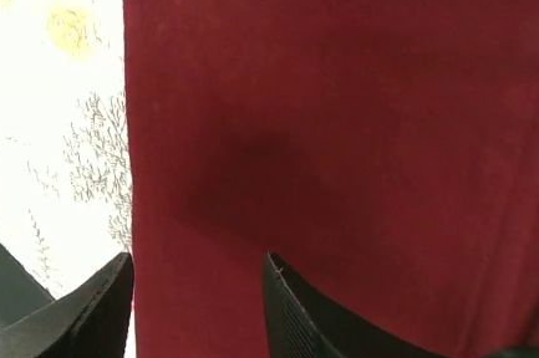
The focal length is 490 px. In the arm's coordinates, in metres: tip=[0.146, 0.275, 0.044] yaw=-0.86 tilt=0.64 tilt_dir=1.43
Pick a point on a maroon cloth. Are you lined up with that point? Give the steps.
Maroon cloth: at (362, 76)
Going straight down, the gripper lands at: (235, 223)
Offset right in the image ≈ 0.038 m
Offset up in the image ≈ 0.055 m
Image right, in the arm's axes = (cos(yaw), sin(yaw)) = (cos(-0.86), sin(-0.86)) = (0.652, -0.758)
Image up, in the arm's axes = (-sin(yaw), cos(yaw)) = (0.758, 0.652)
Move = offset right × image right + offset up × image up = 0.038 × (0.652, -0.758) + 0.055 × (0.758, 0.652) = (0.066, 0.007) m
New position = tip + move = (0.146, 0.275) + (0.066, 0.007) = (0.212, 0.282) m
Length of the move = √(0.066² + 0.007²) = 0.066 m
Lined up (within 0.02 m)? 0.066 ≥ 0.02, so no
